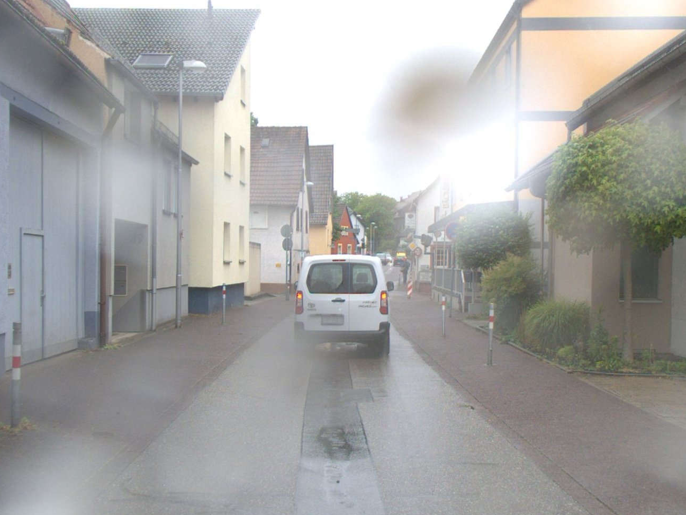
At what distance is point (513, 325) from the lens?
1928 cm

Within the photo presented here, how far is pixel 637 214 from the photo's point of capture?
43.2 ft

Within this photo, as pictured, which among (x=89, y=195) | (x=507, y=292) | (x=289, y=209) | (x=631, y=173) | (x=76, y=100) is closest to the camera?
(x=631, y=173)

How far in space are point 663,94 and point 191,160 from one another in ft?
43.4

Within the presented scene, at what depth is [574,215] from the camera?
45.8 ft

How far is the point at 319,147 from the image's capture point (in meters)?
71.2

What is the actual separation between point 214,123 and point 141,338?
32.0 ft

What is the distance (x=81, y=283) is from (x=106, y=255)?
0.71 metres

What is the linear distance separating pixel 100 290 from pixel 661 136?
10150 millimetres

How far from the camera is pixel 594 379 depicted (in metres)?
12.1

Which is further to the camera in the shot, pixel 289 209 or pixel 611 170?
pixel 289 209

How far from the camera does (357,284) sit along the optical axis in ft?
49.5

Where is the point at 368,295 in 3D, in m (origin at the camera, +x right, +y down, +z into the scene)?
(0.44, 0.63, 15.05)

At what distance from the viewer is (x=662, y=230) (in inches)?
520

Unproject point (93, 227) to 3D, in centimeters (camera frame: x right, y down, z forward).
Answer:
(-461, -53, 1589)

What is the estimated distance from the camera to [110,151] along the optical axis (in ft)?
54.1

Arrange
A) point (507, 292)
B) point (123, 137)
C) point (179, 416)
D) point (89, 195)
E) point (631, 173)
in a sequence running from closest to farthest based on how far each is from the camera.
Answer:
point (179, 416) → point (631, 173) → point (89, 195) → point (123, 137) → point (507, 292)

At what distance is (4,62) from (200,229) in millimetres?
15426

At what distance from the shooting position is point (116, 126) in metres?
16.1

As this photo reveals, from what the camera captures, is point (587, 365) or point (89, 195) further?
point (89, 195)

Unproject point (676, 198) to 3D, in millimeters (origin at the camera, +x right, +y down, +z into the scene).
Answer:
(5111, -860, 13047)

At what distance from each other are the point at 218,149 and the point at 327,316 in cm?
1313

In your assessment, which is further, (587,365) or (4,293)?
(587,365)
